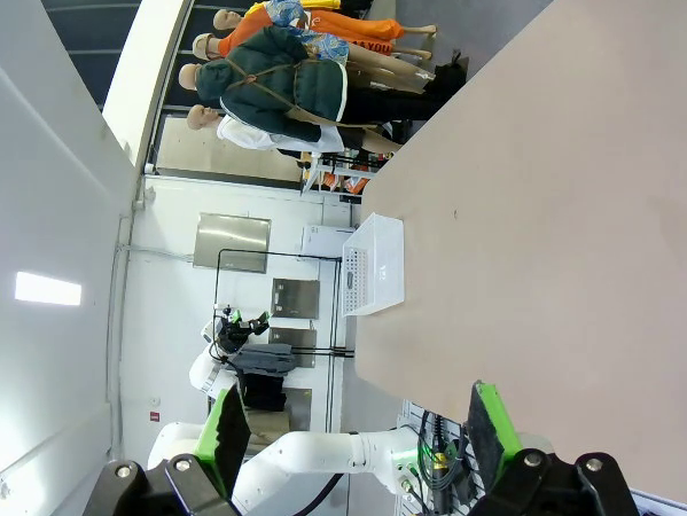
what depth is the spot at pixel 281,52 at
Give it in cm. 199.9 cm
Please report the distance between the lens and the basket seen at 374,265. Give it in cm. 108.3 cm
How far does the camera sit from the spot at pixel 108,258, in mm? 3397 mm
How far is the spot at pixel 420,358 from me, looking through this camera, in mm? 797 mm
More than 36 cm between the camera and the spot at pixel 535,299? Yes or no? yes
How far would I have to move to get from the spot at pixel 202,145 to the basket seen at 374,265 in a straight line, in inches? 151.1 in
